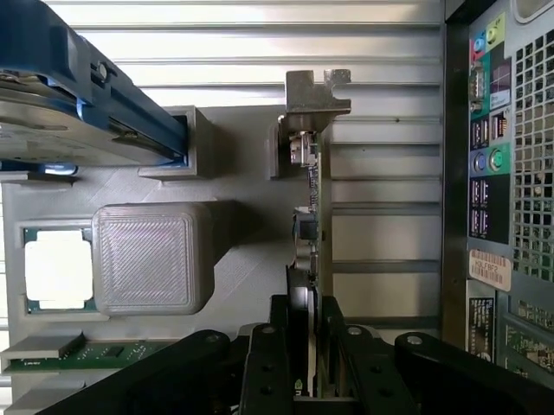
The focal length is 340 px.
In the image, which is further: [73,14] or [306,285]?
[73,14]

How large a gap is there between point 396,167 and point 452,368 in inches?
6.36

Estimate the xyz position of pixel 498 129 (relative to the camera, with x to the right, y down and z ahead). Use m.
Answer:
(0.119, -0.044, 0.181)

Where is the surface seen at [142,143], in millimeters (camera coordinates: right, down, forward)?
(-57, -29, 144)

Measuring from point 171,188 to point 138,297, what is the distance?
0.15m

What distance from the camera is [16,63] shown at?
0.227 ft

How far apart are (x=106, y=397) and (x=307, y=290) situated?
0.266ft

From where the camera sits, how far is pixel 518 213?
0.547 ft

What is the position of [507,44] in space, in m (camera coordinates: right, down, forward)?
(0.119, -0.086, 0.174)

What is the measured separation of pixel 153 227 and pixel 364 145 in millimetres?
179

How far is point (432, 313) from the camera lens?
9.09 inches

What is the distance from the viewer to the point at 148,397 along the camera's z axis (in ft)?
0.27

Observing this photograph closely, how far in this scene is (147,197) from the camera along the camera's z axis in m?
0.22

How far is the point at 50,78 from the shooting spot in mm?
77

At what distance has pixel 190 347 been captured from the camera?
0.317ft

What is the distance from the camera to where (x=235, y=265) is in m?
0.22

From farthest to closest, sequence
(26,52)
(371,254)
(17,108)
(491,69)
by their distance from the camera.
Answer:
1. (371,254)
2. (491,69)
3. (17,108)
4. (26,52)

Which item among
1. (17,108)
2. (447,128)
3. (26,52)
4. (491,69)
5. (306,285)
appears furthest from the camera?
(447,128)

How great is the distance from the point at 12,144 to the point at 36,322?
5.11 inches

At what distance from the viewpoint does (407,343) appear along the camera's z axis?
0.10 metres

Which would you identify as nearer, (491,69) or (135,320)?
(491,69)

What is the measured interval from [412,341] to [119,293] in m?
0.08
